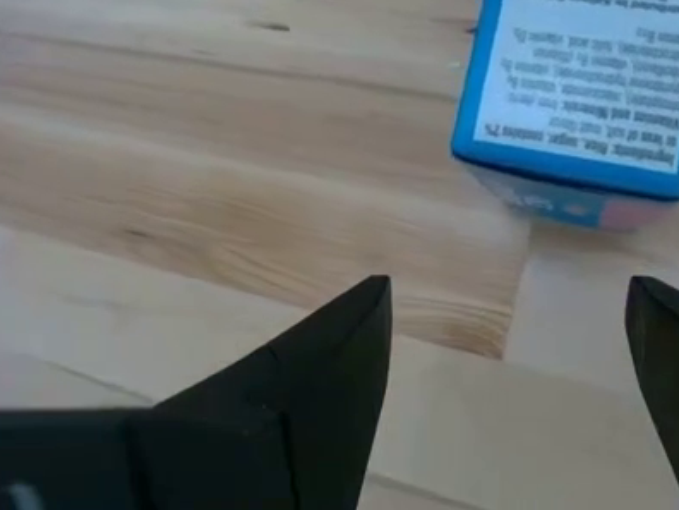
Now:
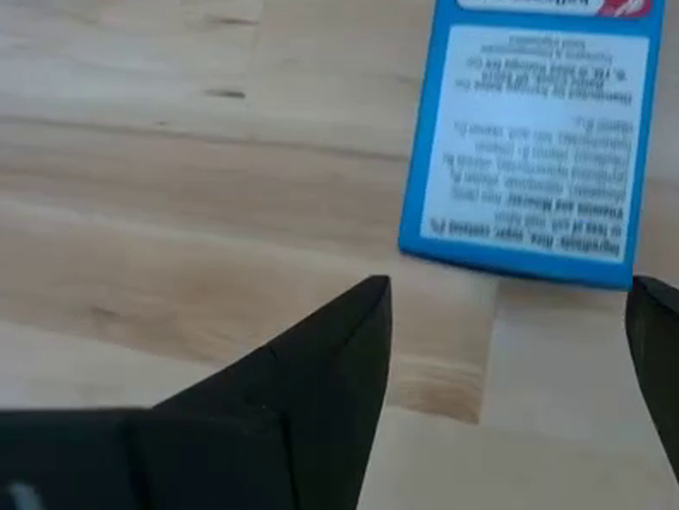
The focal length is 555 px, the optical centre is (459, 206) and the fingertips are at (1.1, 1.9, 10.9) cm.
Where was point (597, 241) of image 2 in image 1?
[652, 149]
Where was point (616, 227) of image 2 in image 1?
[672, 137]
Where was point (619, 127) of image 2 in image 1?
out of view
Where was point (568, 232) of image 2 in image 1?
[623, 140]
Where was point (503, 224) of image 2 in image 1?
[557, 130]
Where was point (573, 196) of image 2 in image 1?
[630, 105]
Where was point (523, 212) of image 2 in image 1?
[578, 119]
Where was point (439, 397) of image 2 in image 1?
[465, 333]
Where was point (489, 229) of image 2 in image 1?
[542, 135]
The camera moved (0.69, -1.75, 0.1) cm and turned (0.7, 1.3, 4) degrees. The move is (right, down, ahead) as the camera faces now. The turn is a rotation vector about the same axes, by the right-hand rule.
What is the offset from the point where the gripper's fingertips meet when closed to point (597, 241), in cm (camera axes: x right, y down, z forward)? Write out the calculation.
In image 1: (652, 149)
Lens distortion: small
Without the rotation = (652, 149) rotated by (-0.7, -1.3, -4) degrees = (634, 143)
Disparity in y = 143 − 241 = -98 px
Pixels from centre = 143 − 206 = -63 px
Depth = (focal length × move down − pixels from centre × move ahead) ÷ disparity = (555 × (-1.75) − (-63) × 0.1) ÷ (-98) = (-971.25 − (-6.3)) ÷ (-98) = -964.95 ÷ (-98) = 9.8 cm
Right of the camera = (x − centre x) × depth ÷ focal length = (597 − 459) × 9.8 ÷ 555 = 2.4 cm
Down from the camera = (y − centre y) × depth ÷ focal length = (241 − 206) × 9.8 ÷ 555 = 0.6 cm
From the fingertips = (right, down, depth) − fingertips = (2.4, 0.6, 9.8) − (1.1, 1.9, 10.9) = (1.3, -1.3, -1.1) cm
Would closing now pinch that exact spot? maybe
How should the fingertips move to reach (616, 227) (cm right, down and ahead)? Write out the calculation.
In image 1: (672, 137)
Lens distortion: small
Without the rotation = (672, 137) rotated by (-0.7, -1.3, -4) degrees = (652, 130)
Disparity in y = 130 − 227 = -97 px
Pixels from centre = 130 − 206 = -76 px
Depth = (focal length × move down − pixels from centre × move ahead) ÷ disparity = (555 × (-1.75) − (-76) × 0.1) ÷ (-97) = (-971.25 − (-7.6)) ÷ (-97) = -963.65 ÷ (-97) = 9.9 cm
Right of the camera = (x − centre x) × depth ÷ focal length = (616 − 459) × 9.9 ÷ 555 = 2.8 cm
Down from the camera = (y − centre y) × depth ÷ focal length = (227 − 206) × 9.9 ÷ 555 = 0.4 cm
From the fingertips = (right, down, depth) − fingertips = (2.8, 0.4, 9.9) − (1.1, 1.9, 10.9) = (1.7, -1.5, -1.0) cm
Would closing now pinch that exact spot? maybe
